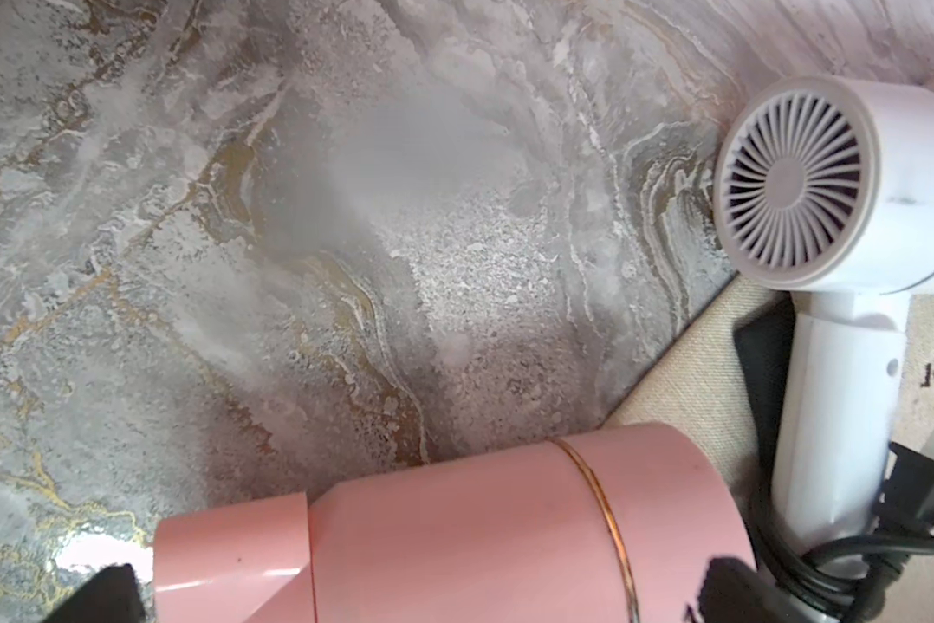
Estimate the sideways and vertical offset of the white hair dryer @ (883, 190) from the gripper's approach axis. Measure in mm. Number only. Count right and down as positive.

[+129, -30]

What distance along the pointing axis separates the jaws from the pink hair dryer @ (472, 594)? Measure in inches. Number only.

1.3

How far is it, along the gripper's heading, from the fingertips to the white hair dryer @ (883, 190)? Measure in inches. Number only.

3.6

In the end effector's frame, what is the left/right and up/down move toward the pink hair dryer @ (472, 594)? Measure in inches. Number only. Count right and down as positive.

[+0.5, +1.9]

